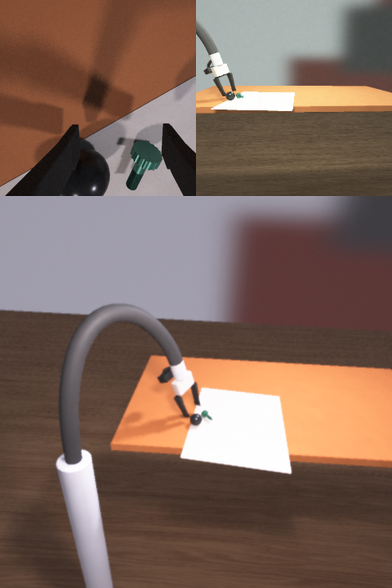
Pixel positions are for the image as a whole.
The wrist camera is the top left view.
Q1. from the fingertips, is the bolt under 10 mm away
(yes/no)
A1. no

